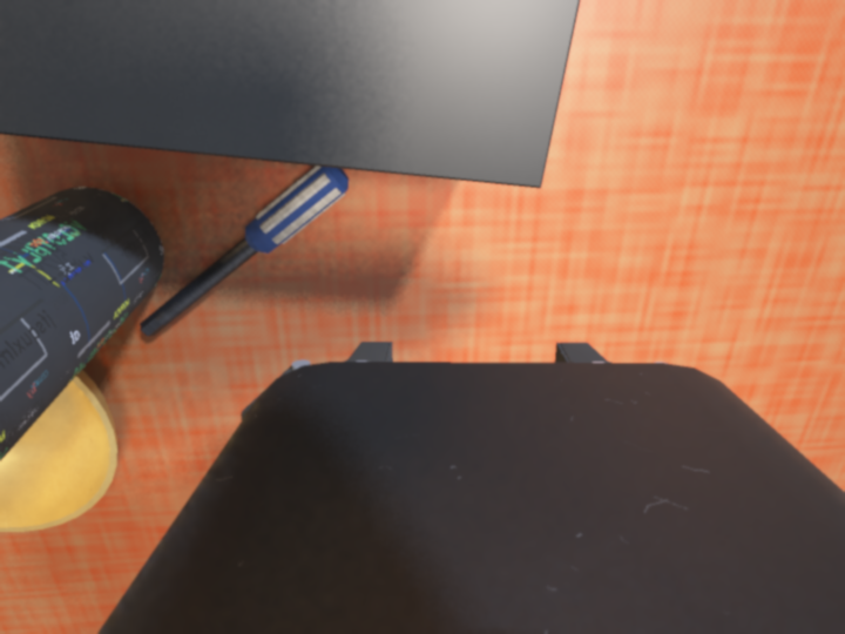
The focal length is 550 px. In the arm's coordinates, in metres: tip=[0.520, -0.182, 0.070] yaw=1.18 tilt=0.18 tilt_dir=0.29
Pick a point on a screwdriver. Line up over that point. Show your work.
Screwdriver: at (258, 238)
Spot straight below the gripper: (436, 246)
Offset right in the image ≈ -0.075 m
Offset up in the image ≈ 0.012 m
Image right, in the arm's axes = (cos(yaw), sin(yaw)) = (cos(1.18), sin(1.18)) = (0.381, 0.925)
Image up, in the arm's axes = (-sin(yaw), cos(yaw)) = (-0.925, 0.381)
Move = offset right × image right + offset up × image up = -0.075 × (0.381, 0.925) + 0.012 × (-0.925, 0.381) = (-0.040, -0.065) m
New position = tip + move = (0.520, -0.182) + (-0.040, -0.065) = (0.480, -0.247) m
Length of the move = √((-0.040)² + (-0.065)²) = 0.076 m
Lined up to begin with (within 0.02 m)? 0.076 ≥ 0.02, so no
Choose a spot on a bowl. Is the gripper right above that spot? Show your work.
Bowl: at (60, 461)
Spot straight below the gripper: (436, 246)
Offset right in the image ≈ -0.190 m
Offset up in the image ≈ -0.102 m
Image right, in the arm's axes = (cos(yaw), sin(yaw)) = (cos(1.18), sin(1.18)) = (0.381, 0.925)
Image up, in the arm's axes = (-sin(yaw), cos(yaw)) = (-0.925, 0.381)
Move = offset right × image right + offset up × image up = -0.190 × (0.381, 0.925) + (-0.102) × (-0.925, 0.381) = (0.022, -0.215) m
New position = tip + move = (0.520, -0.182) + (0.022, -0.215) = (0.542, -0.397) m
Length of the move = √(0.022² + (-0.215)²) = 0.216 m
Lined up (within 0.02 m)? 0.216 ≥ 0.02, so no
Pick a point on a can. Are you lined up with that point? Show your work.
Can: at (66, 294)
Spot straight below the gripper: (436, 246)
Offset right in the image ≈ -0.121 m
Offset up in the image ≈ 0.017 m (as if seen from straight overhead; perspective puts the point's pixel below the landing spot)
Image right, in the arm's axes = (cos(yaw), sin(yaw)) = (cos(1.18), sin(1.18)) = (0.381, 0.925)
Image up, in the arm's axes = (-sin(yaw), cos(yaw)) = (-0.925, 0.381)
Move = offset right × image right + offset up × image up = -0.121 × (0.381, 0.925) + 0.017 × (-0.925, 0.381) = (-0.062, -0.105) m
New position = tip + move = (0.520, -0.182) + (-0.062, -0.105) = (0.458, -0.287) m
Length of the move = √((-0.062)² + (-0.105)²) = 0.122 m
Lined up (within 0.02 m)? 0.122 ≥ 0.02, so no
